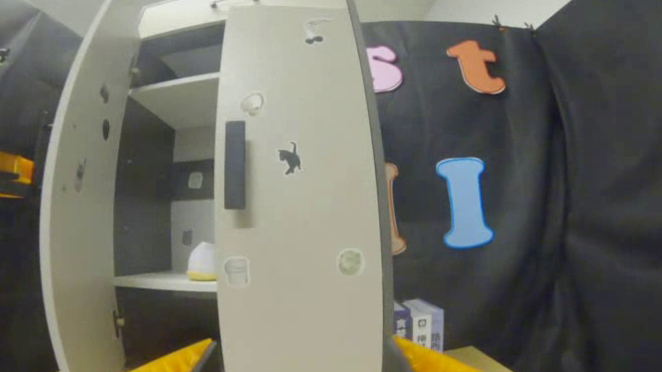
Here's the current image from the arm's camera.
Using depth, how far is the spot at (x=87, y=220) from the spot at (x=244, y=161) (cm)? Number only.
32.9

Give a pixel on the black handle, and its distance along the optical axis in cm.
(x=233, y=165), 43.2 cm

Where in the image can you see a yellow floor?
Not in this picture

is there a pale shoe cabinet here
Return a boolean.
True

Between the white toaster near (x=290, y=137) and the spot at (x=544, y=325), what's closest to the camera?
Not found

Less than 80 cm between the lens and the spot at (x=239, y=160)? Return a boolean.
True

